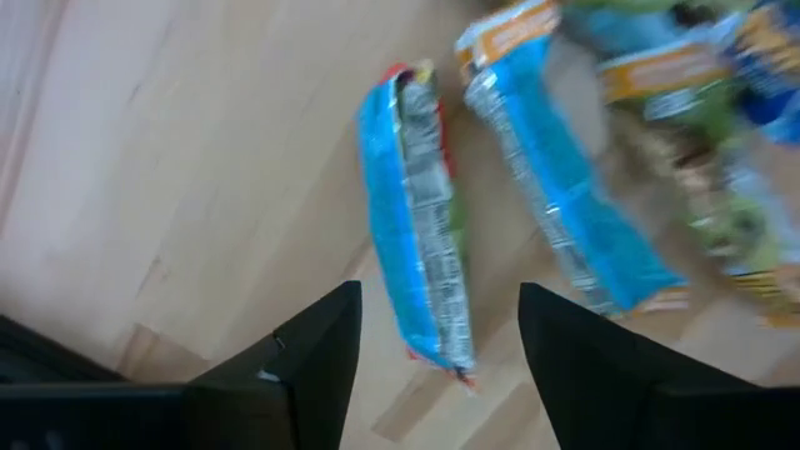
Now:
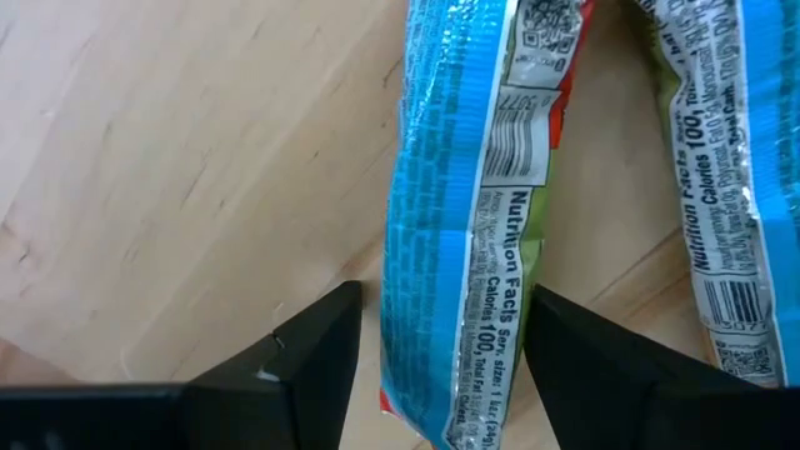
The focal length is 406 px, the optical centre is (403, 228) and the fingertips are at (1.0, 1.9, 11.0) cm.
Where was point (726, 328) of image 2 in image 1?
[576, 275]
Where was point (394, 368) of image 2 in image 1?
[401, 319]
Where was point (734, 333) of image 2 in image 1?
[580, 278]
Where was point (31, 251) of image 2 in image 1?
[170, 272]
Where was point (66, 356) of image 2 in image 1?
[187, 339]
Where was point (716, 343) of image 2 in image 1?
[577, 286]
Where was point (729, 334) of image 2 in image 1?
[578, 279]
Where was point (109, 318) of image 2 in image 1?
[211, 312]
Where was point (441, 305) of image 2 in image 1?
[413, 276]
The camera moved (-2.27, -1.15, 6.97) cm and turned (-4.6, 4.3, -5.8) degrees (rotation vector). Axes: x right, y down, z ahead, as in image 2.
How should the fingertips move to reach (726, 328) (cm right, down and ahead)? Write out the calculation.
In image 1: (576, 275)
Lens distortion: small
Corrected for the turn = (576, 275) rotated by (4.6, -4.3, 5.8) degrees = (536, 256)
Parallax in x = 536 - 726 = -190 px
Pixels from centre = 536 - 403 = 133 px
Depth = (focal length * move right - pixels from centre * move ahead) / parallax = (406 * (-2.27) - 133 * 6.97) / (-190) = (-921.62 - 927.01) / (-190) = -1848.63 / (-190) = 9.7 cm
Right of the camera ≈ 7.9 cm
Down from the camera ≈ 2.4 cm
Offset = (right, down, depth) - fingertips = (7.9, 2.4, 9.7) - (1.0, 1.9, 11.0) = (6.9, 0.5, -1.3) cm
Between the fingers? no
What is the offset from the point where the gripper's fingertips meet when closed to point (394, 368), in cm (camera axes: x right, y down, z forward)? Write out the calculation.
In image 1: (401, 319)
Lens distortion: small
Corrected for the turn = (401, 319) rotated by (4.6, -4.3, 5.8) degrees = (363, 283)
Parallax in y = 283 - 368 = -85 px
Pixels from centre = 283 - 228 = 55 px
Depth = (focal length * move down - pixels from centre * move ahead) / parallax = (406 * (-1.15) - 55 * 6.97) / (-85) = (-466.9 - 383.35) / (-85) = -850.25 / (-85) = 10.0 cm
Right of the camera = (x - centre x) * depth / focal length = (394 - 403) * 10.0 / 406 = -0.2 cm
Down from the camera = (y - centre y) * depth / focal length = (368 - 228) * 10.0 / 406 = 3.4 cm
Offset = (right, down, depth) - fingertips = (-0.2, 3.4, 10.0) - (1.0, 1.9, 11.0) = (-1.2, 1.5, -1.0) cm
Between the fingers? maybe
